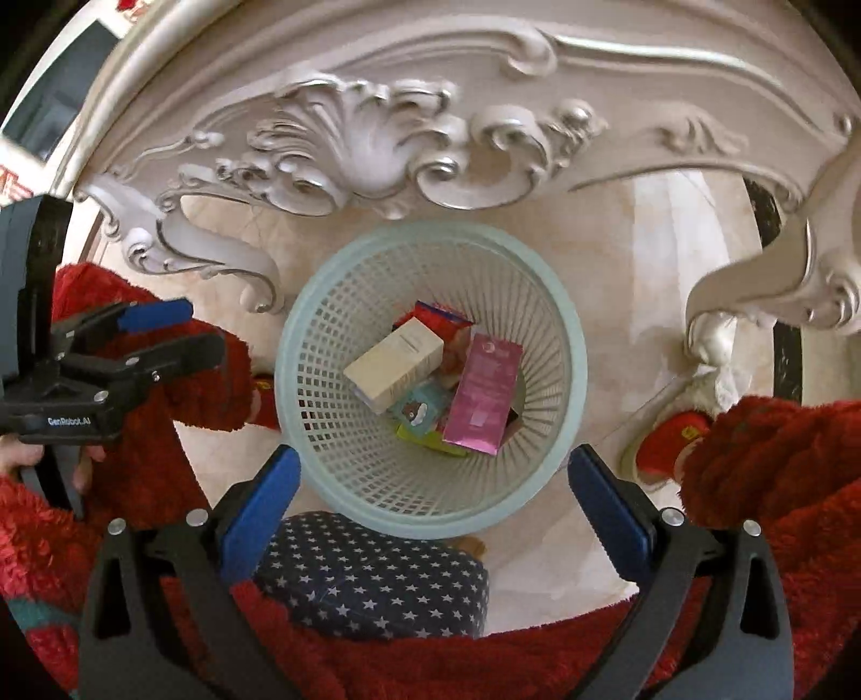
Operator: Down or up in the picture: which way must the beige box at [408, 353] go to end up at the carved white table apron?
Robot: up
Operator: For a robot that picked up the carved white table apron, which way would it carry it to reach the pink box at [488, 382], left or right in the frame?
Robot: right
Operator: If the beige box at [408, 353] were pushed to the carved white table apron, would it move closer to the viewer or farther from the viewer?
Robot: closer
